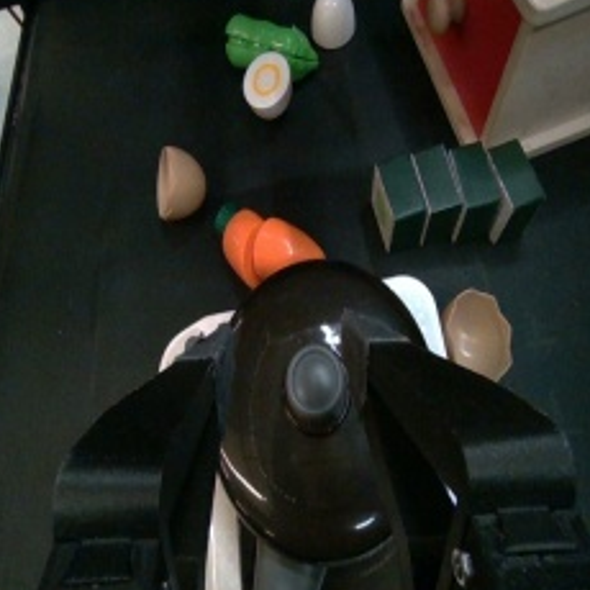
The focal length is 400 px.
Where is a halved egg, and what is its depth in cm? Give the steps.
Location: (270, 85)
Edges: (244, 85), (291, 85)
Size in pixels = 291 - 244 = 47 px
True size ≈ 3.9 cm
Depth = focal length · true size / size in pixels = 400 · 3.9 / 47 = 33.2 cm
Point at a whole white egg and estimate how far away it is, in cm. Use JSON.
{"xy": [334, 14], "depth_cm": 34.4}
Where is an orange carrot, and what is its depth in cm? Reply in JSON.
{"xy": [268, 239], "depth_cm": 27.4}
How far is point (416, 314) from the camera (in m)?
0.245
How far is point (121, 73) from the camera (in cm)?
39.9
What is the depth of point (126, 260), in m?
0.326
